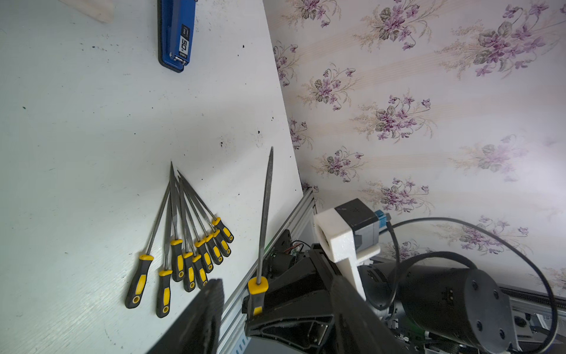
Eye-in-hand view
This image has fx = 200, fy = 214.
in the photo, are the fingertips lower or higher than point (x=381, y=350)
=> Higher
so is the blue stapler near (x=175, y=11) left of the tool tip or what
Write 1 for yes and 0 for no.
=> 1
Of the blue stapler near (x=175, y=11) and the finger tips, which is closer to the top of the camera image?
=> The blue stapler near (x=175, y=11)
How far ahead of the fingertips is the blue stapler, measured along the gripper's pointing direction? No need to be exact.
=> Roughly 289 millimetres
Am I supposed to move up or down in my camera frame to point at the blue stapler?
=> Up
